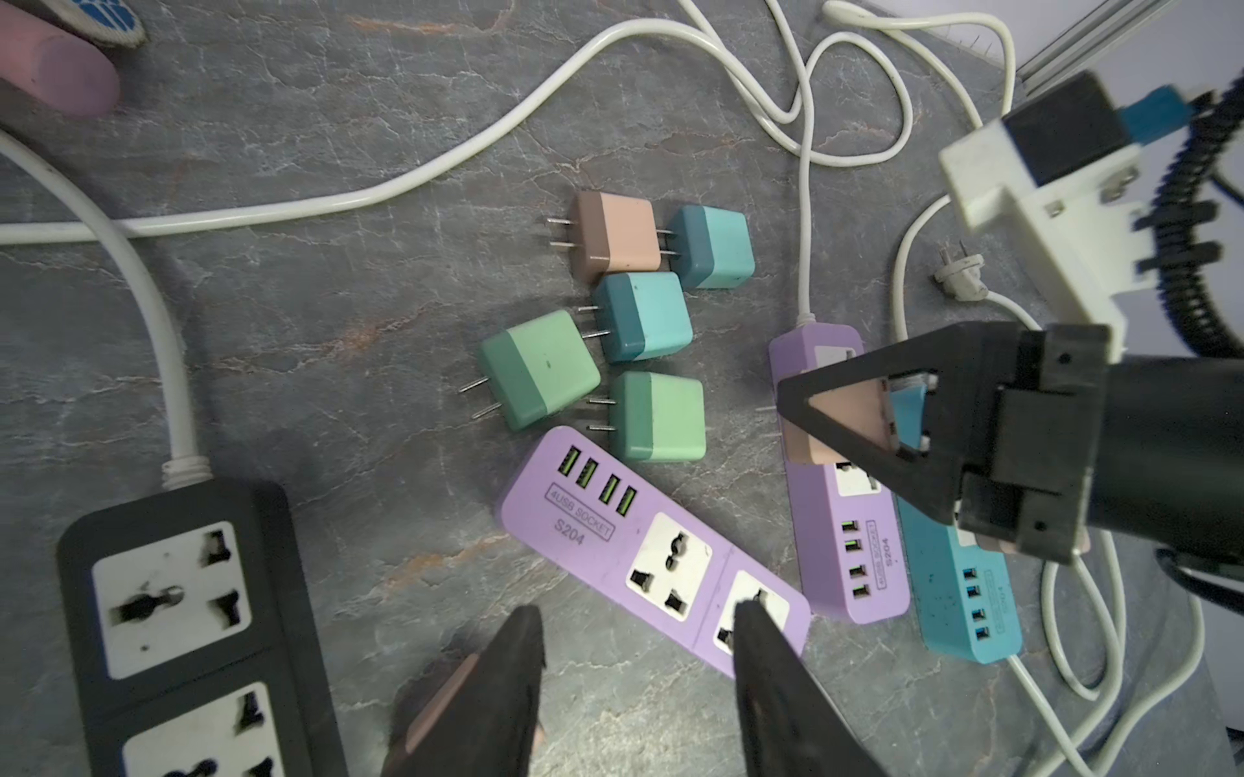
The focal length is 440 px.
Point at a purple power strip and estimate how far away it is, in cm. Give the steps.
Position in the image: (589, 524)
Opposite edges: (626, 609), (691, 515)
Span in pixels = sqrt((691 - 626)^2 + (609 - 515)^2) = 114 px
True span ≈ 4.9 cm
Depth = focal length * true span / span in pixels = 440 * 4.9 / 114 = 18.9 cm
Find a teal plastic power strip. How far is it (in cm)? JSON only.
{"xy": [961, 578], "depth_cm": 26.3}
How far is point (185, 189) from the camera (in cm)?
19.1
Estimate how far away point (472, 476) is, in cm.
20.6
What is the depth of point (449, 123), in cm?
24.4
